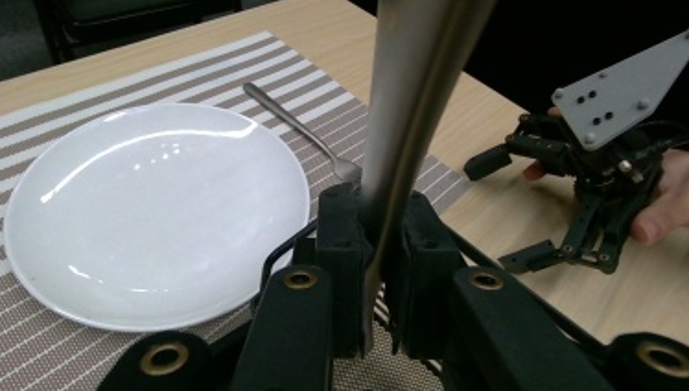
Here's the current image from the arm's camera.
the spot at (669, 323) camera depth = 31 cm
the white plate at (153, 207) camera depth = 29 cm
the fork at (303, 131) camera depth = 36 cm
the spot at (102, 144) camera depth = 31 cm
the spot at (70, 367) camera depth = 22 cm
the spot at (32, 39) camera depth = 136 cm
